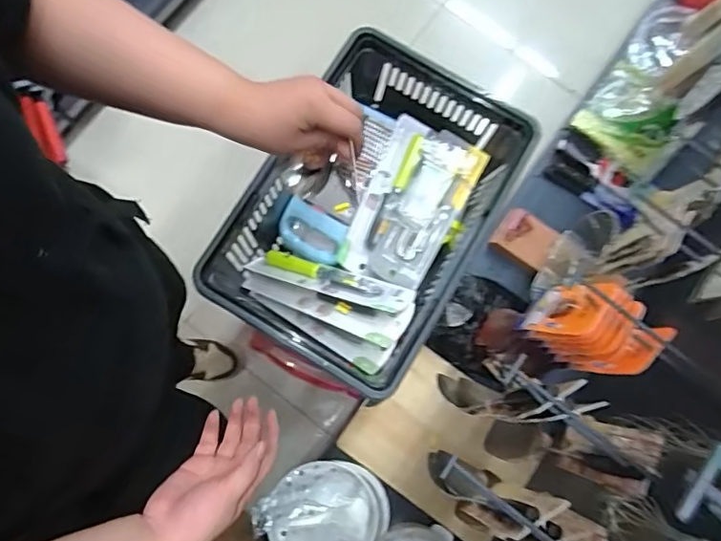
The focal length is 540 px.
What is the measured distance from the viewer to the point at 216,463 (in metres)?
0.536

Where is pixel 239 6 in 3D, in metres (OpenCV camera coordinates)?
(-0.422, -0.913, 1.859)

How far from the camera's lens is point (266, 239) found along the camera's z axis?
0.953 metres

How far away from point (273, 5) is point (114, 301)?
175.8cm

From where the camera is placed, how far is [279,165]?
0.735 metres

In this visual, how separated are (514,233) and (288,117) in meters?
0.964

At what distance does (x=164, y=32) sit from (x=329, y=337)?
19.69 inches

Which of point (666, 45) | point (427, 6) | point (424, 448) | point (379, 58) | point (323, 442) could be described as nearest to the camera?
point (379, 58)

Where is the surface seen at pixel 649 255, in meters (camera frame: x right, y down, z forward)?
(0.369, -0.019, 0.714)

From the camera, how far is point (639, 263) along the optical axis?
0.732 m

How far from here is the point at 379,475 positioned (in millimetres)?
1199

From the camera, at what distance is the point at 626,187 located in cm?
142.2

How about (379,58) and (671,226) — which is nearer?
(671,226)

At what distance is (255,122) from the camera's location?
1.604ft

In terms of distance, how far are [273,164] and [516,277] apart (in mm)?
774

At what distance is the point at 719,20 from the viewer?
1129mm

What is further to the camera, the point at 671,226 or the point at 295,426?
the point at 295,426

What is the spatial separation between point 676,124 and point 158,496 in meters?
1.432

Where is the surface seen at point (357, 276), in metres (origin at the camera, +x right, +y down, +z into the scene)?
(-0.006, 0.010, 0.875)

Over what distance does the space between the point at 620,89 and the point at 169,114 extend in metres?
1.313

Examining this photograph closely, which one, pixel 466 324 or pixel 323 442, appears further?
pixel 323 442

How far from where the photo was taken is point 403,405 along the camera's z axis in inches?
49.88

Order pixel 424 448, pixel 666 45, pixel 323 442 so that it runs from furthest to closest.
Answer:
1. pixel 666 45
2. pixel 323 442
3. pixel 424 448
